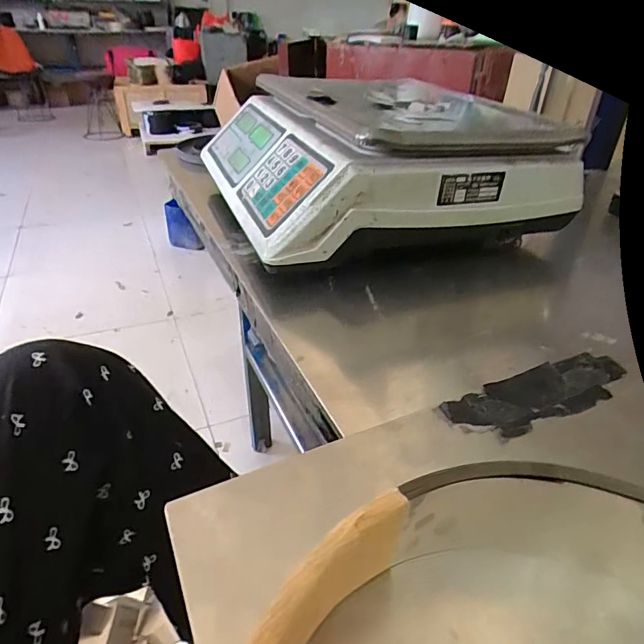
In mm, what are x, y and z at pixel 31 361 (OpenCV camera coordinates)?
(-231, 32, 374)

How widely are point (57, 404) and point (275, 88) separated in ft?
1.43

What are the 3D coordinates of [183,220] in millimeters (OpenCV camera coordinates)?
(-610, -448, 2074)

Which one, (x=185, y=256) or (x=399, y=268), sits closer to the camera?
(x=399, y=268)

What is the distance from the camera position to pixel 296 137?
1.494 ft

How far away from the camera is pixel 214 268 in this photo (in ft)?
6.52

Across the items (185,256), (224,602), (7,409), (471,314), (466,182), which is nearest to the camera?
(224,602)

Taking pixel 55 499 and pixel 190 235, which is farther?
pixel 190 235

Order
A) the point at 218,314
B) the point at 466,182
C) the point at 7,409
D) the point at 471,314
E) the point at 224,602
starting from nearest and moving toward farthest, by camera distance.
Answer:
the point at 224,602
the point at 7,409
the point at 466,182
the point at 471,314
the point at 218,314

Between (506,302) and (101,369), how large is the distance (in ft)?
1.28

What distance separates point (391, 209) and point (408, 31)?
1165 mm

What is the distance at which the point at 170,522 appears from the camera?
0.22 metres

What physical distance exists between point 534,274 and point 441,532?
14.52 inches

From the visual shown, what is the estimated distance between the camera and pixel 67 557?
0.35 metres

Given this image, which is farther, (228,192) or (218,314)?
(218,314)

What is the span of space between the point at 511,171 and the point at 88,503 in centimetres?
45.1

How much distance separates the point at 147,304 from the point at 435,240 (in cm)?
160.8

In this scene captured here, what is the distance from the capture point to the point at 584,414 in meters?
0.28

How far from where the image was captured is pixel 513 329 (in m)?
0.48

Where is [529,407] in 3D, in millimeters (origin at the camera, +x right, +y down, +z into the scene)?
(123, 51, 279)

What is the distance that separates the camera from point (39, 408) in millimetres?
358

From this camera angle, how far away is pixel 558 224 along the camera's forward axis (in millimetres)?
470

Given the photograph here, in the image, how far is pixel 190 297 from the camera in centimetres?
182.1
